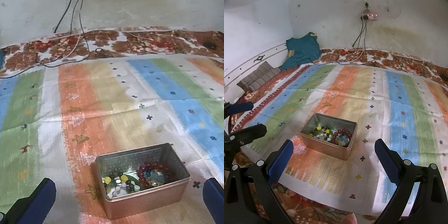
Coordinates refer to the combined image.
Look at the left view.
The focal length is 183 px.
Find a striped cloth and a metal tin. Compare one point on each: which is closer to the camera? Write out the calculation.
Striped cloth: pixel (78, 99), depth ≈ 55.3 cm
Metal tin: pixel (142, 195), depth ≈ 25.7 cm
Comparison: 25.7 < 55.3
Answer: metal tin
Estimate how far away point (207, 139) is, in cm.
44.8
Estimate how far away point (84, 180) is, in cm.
33.3
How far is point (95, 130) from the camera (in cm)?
45.5
